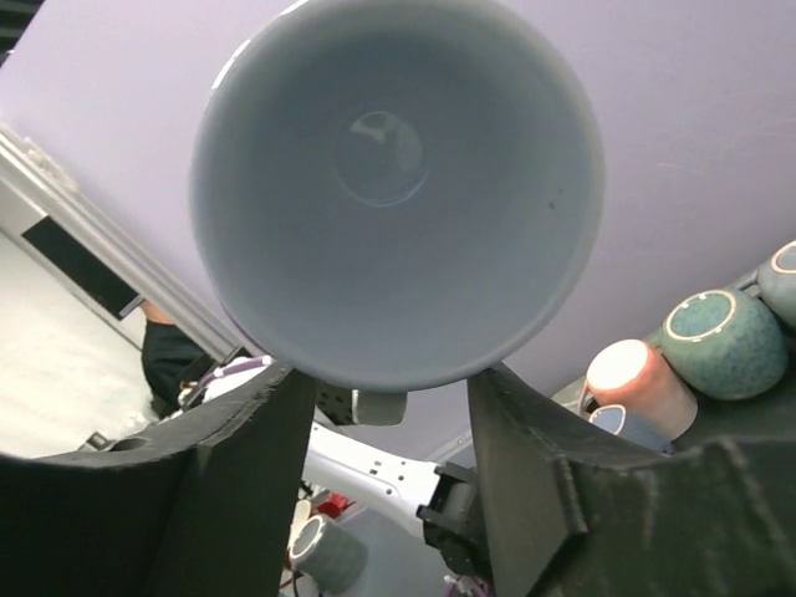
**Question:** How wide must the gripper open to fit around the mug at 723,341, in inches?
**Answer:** 4.0 inches

